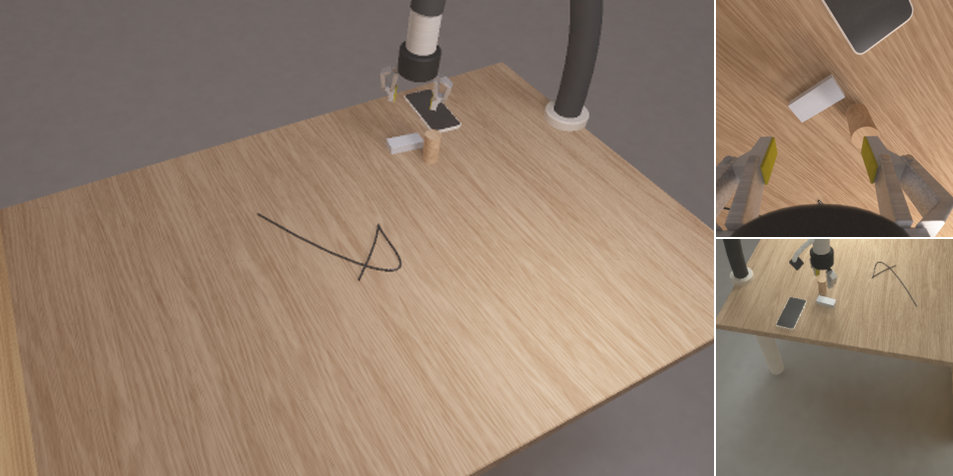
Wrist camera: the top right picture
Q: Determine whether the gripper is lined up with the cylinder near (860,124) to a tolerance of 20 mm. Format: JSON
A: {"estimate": false}
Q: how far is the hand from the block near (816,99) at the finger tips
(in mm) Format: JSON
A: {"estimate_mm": 88}
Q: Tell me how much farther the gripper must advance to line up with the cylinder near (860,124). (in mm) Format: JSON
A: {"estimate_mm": 49}
